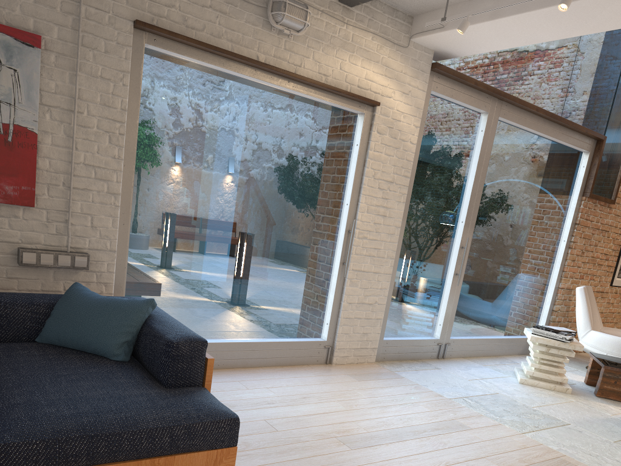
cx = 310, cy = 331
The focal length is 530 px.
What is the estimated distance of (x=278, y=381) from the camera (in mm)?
4207

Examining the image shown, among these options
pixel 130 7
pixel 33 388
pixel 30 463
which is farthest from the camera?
pixel 130 7

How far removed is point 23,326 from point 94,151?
1.19 m

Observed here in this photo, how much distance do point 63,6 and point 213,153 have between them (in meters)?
1.22

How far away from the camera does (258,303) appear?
4.40m

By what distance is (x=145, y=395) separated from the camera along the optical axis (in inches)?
94.7

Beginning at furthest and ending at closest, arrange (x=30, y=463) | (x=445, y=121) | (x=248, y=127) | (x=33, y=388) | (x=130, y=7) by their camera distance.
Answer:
(x=445, y=121) > (x=248, y=127) > (x=130, y=7) > (x=33, y=388) > (x=30, y=463)

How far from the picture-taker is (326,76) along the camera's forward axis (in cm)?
408

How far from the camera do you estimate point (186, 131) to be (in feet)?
12.1

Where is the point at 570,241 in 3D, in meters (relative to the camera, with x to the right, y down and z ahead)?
(3.29, -1.14, 6.68)

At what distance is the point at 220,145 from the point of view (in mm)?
3860

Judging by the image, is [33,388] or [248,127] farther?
[248,127]

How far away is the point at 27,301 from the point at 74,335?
1.26 ft

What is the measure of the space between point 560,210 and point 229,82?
4541 millimetres

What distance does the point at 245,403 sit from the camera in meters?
3.66

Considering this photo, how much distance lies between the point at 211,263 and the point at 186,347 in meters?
1.57

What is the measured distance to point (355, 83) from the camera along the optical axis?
4245 mm

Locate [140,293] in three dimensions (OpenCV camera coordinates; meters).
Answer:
(-1.23, -0.28, 3.82)

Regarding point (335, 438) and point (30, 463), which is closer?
point (30, 463)

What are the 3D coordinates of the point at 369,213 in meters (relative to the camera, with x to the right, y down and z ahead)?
(0.52, -1.04, 4.69)

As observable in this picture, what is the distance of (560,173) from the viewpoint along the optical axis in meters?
6.28

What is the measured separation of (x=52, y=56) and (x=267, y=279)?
2099mm
